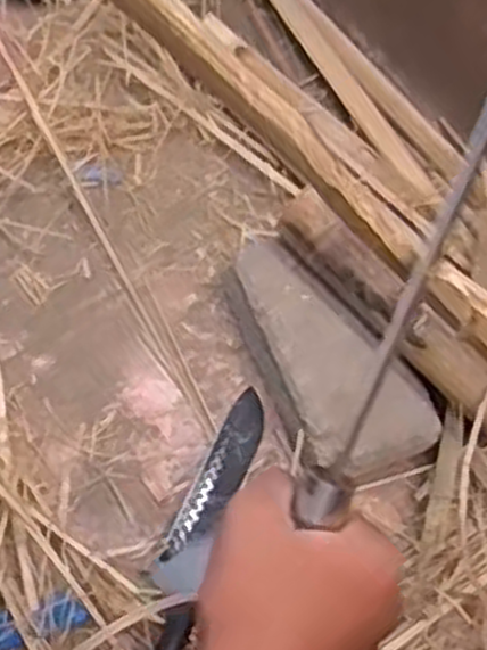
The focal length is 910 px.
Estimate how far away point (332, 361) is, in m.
0.727
